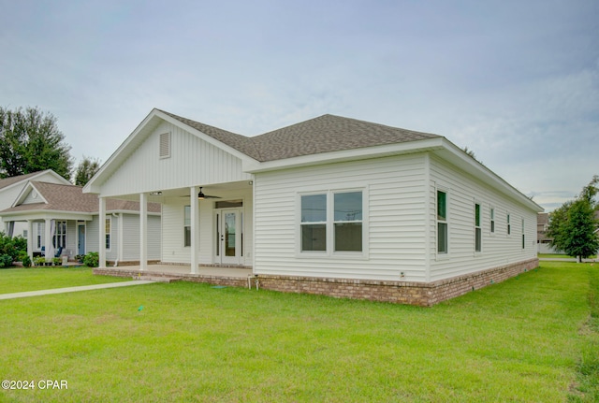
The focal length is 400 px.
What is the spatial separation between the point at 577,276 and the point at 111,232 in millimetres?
21786

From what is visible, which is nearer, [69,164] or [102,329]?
[102,329]

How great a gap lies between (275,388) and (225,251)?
38.0 feet

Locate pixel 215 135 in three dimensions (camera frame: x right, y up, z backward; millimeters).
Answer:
(-2437, 1933, -11641)

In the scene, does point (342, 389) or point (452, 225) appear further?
point (452, 225)

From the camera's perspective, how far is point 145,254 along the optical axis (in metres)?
13.9

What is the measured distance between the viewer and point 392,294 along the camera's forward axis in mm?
8477

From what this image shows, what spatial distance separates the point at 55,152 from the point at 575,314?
43294 mm

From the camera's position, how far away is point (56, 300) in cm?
898

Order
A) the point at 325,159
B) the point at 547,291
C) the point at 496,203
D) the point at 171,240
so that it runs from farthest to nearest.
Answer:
the point at 171,240
the point at 496,203
the point at 547,291
the point at 325,159

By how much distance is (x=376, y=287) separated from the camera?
28.5 feet

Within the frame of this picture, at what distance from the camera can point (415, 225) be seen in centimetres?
833

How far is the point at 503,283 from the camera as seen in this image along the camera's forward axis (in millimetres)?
13078

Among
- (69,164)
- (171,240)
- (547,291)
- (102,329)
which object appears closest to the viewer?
(102,329)

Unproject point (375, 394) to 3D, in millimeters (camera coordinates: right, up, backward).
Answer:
(701, -1772, -3678)

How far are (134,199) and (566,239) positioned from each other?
29607 millimetres

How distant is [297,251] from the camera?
393 inches

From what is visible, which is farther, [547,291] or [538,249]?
[538,249]

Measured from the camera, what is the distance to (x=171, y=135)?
1288 centimetres

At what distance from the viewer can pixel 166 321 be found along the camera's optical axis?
6824mm

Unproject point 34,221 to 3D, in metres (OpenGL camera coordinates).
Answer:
(-15.25, -1.13, -23.00)

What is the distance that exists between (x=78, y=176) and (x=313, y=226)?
132 feet

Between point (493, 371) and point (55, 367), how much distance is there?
479 centimetres
